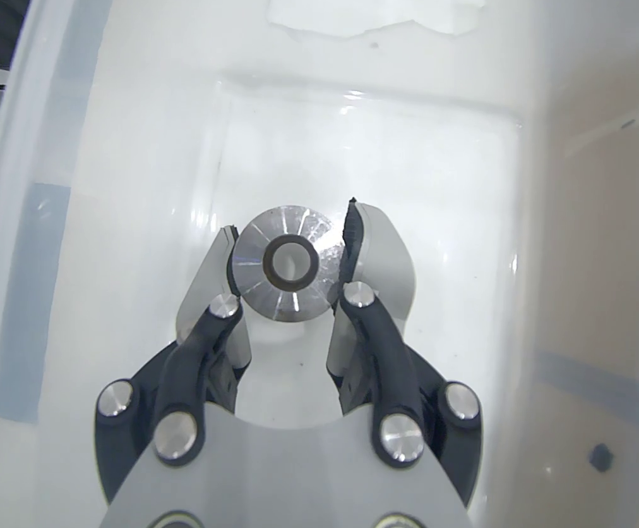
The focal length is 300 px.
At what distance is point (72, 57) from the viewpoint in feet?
0.20

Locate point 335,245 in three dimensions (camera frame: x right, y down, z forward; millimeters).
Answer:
(5, -7, 110)

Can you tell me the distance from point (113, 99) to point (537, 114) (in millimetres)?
194

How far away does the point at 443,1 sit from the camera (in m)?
0.16

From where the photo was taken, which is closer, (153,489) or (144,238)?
(153,489)

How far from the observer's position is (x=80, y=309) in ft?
0.29

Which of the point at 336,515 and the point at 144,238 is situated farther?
the point at 144,238

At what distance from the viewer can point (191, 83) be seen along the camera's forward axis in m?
0.14

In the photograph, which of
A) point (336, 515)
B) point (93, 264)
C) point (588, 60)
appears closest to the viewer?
point (336, 515)

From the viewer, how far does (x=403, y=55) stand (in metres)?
0.13

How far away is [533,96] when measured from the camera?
0.471 ft

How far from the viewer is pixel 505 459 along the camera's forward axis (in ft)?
0.53

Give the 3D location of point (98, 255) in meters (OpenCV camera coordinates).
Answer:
(-0.073, -0.003, 0.094)

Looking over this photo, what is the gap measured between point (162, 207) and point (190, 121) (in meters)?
0.05

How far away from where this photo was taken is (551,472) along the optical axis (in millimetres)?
133

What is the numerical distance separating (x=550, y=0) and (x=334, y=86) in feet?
0.32

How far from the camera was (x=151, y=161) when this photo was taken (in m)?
0.12

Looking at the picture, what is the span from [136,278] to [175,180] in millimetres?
52

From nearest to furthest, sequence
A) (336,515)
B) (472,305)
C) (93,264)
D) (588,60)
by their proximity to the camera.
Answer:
(336,515), (93,264), (588,60), (472,305)

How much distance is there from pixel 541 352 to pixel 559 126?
0.11 m

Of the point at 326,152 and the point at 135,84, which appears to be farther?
the point at 326,152

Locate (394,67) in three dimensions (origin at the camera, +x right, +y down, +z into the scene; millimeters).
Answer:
(36, -94, 135)

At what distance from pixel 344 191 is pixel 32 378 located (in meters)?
0.14
